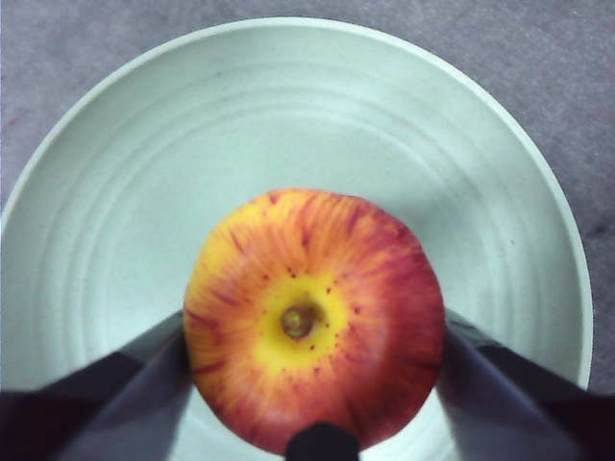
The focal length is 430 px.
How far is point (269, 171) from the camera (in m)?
0.175
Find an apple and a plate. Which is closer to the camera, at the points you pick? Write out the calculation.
Apple: pixel (314, 307), depth ≈ 10.0 cm
Plate: pixel (235, 110), depth ≈ 17.6 cm
Comparison: 10.0 < 17.6
Closer: apple
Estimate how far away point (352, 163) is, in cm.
17.3
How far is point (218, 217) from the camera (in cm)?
17.3
